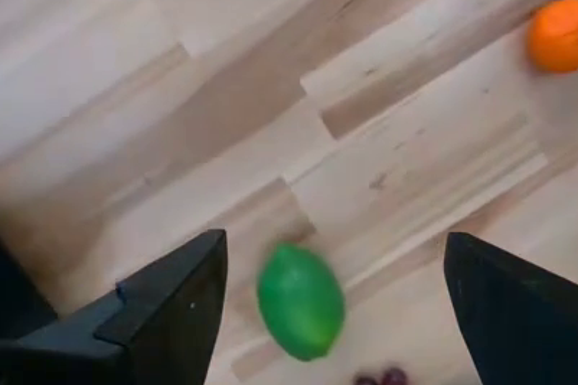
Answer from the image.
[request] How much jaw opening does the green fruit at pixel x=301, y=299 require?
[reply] Around 2.2 inches across.
